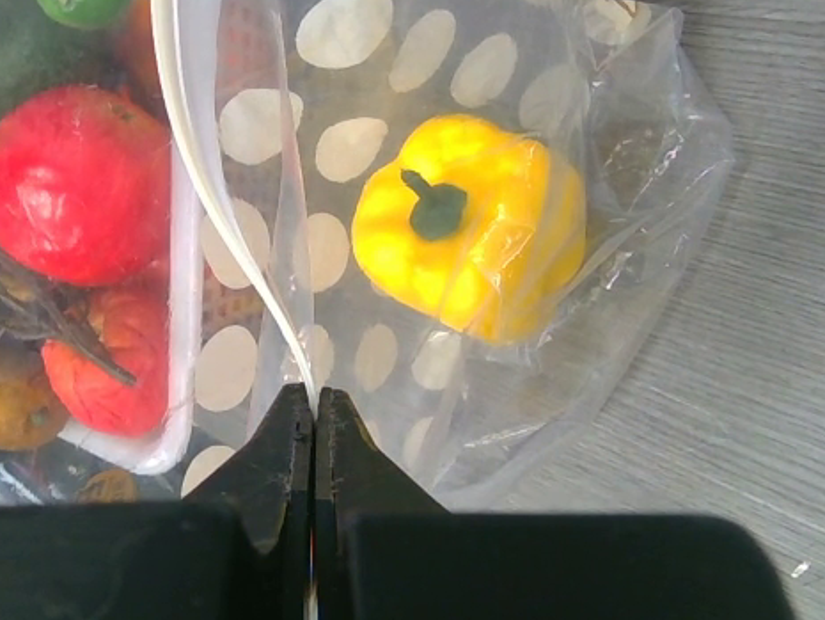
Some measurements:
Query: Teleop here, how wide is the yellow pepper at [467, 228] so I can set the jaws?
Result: 6.3 centimeters
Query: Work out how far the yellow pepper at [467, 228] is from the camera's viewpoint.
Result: 22.3 centimeters
